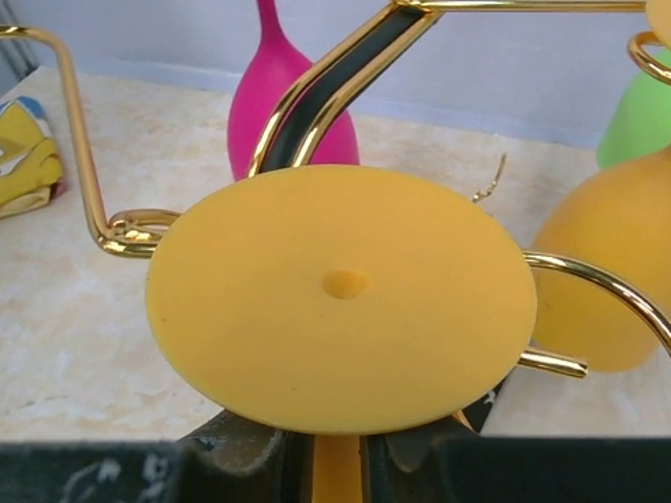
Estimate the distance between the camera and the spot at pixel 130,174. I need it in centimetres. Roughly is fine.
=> Approximately 61 centimeters.
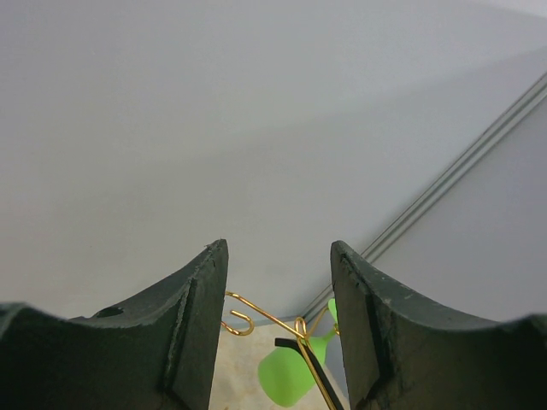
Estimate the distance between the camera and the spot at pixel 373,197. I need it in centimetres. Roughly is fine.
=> Approximately 70 centimeters.
